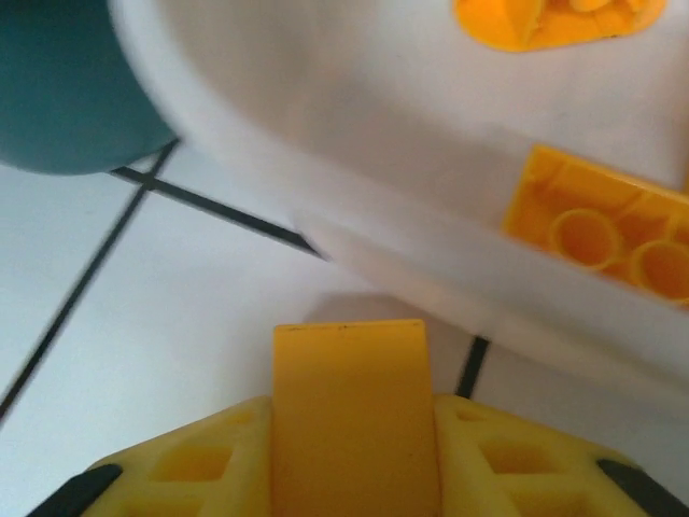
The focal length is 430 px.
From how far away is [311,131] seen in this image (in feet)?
0.374

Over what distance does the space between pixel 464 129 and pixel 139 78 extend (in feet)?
0.265

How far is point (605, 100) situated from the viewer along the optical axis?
0.116 metres

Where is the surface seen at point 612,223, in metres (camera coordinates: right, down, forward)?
(0.057, -0.008, 0.089)

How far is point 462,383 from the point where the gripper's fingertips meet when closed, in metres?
0.026

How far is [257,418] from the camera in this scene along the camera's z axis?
7.9 centimetres

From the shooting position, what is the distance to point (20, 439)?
99 mm

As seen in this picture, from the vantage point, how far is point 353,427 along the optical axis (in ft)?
0.266

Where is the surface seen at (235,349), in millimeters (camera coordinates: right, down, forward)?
(-26, 21, 103)

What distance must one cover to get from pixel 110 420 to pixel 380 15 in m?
0.133

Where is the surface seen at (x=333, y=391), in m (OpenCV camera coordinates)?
(-0.002, 0.025, 0.084)

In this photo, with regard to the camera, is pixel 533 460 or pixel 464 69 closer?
pixel 533 460

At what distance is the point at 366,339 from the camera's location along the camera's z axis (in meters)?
0.087

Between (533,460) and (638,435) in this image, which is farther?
(638,435)

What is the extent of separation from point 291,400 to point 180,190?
0.068 metres

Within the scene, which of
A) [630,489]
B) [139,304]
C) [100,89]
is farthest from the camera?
[139,304]

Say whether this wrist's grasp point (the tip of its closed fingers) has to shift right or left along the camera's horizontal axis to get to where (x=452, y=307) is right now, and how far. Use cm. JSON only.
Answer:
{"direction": "right", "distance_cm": 2.2}

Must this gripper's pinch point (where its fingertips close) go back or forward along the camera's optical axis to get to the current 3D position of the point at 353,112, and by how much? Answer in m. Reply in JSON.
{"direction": "forward", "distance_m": 0.025}

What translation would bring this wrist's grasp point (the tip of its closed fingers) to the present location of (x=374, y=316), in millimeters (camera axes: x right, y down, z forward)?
(5, -22, 10)

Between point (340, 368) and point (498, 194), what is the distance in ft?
0.200

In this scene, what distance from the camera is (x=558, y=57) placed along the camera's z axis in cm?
12.2

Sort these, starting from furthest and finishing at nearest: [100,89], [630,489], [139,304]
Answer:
[139,304]
[100,89]
[630,489]

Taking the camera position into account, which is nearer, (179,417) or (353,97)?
(179,417)

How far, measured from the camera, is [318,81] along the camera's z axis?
116 millimetres

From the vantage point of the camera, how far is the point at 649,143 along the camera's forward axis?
11.1 cm

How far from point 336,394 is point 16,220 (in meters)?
0.104

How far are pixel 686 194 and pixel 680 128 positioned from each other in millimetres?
21
